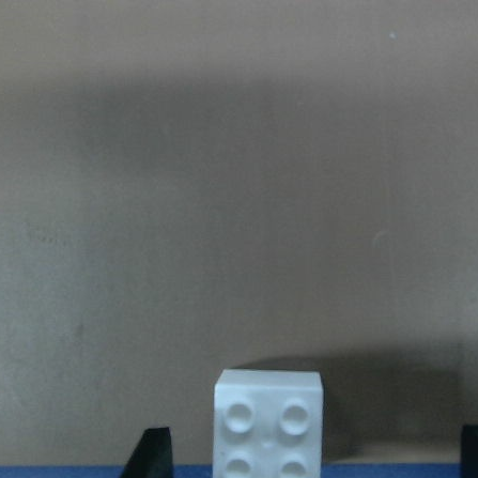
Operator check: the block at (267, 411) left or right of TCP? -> Easy: left.
